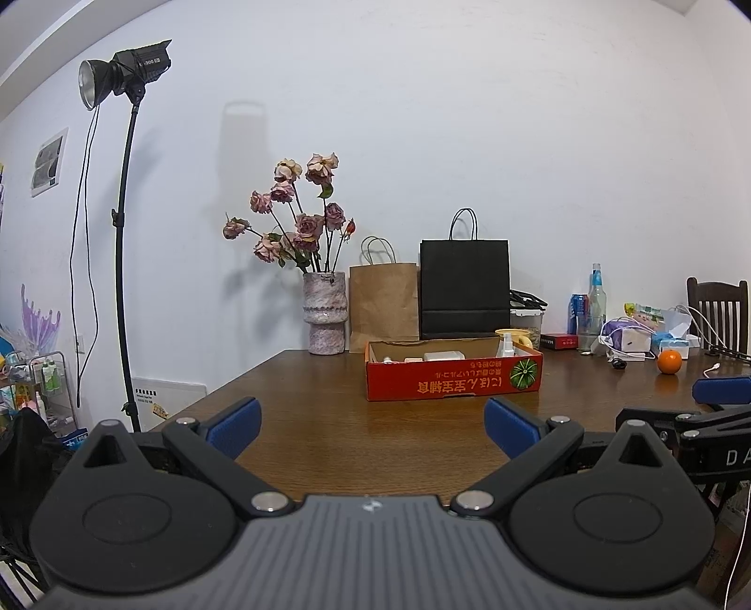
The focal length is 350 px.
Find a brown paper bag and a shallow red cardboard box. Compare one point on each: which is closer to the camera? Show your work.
Brown paper bag: pixel (381, 291), depth ≈ 104.2 cm
Shallow red cardboard box: pixel (483, 373), depth ≈ 59.6 cm
Compare the depths: 59.6 < 104.2
Closer to the camera: shallow red cardboard box
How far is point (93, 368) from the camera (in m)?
1.260
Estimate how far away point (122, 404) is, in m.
1.257
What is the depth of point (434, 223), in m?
1.068
